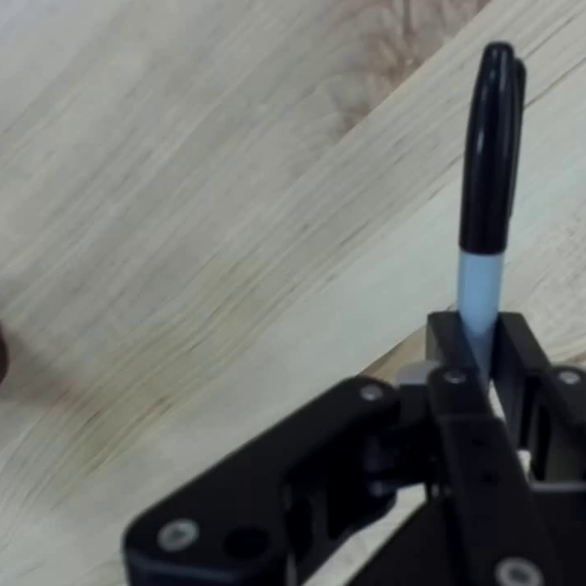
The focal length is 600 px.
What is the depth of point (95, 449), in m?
0.316
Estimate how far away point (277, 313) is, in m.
0.276
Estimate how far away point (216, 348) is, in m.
0.286
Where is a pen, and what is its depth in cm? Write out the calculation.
Pixel: (496, 111)
Opposite edges: (461, 213), (508, 218)
Size in the image = √((508 − 461)² + (218 − 213)²) = 47 px
Real size ≈ 1.1 cm
Depth = focal length × real size / size in the image = 600 × 1.1 / 47 = 14.0 cm
